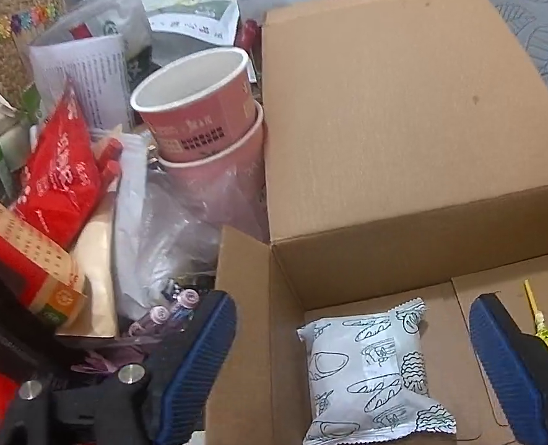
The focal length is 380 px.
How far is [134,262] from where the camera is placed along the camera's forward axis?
26.9cm

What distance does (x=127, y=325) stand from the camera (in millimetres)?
280

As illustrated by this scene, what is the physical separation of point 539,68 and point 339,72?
35.7 cm

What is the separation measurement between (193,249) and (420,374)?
0.15 meters

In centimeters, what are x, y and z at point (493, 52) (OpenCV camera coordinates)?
(17.4, -13.9, 24.9)

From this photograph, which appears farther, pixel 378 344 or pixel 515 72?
pixel 515 72

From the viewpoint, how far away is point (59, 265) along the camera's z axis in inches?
9.79

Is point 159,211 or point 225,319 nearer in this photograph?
point 225,319

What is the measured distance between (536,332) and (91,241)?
0.35 meters

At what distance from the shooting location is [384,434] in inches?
7.55

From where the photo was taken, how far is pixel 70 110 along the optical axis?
324 millimetres

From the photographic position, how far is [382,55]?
0.28m

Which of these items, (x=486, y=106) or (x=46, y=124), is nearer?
(x=486, y=106)

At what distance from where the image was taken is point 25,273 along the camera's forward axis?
0.716ft

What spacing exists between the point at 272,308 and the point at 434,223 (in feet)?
0.37

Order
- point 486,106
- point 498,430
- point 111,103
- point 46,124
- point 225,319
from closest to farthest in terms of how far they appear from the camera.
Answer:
point 225,319
point 498,430
point 486,106
point 111,103
point 46,124

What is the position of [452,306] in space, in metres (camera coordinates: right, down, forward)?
(0.130, 0.064, 0.255)

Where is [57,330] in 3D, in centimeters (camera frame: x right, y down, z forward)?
(-17.1, 8.5, 25.3)

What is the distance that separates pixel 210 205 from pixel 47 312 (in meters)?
0.15

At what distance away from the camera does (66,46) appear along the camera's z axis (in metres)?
0.31

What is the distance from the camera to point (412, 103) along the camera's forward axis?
251mm

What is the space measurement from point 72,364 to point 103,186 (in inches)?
6.00

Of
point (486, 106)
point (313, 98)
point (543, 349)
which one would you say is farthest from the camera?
point (313, 98)
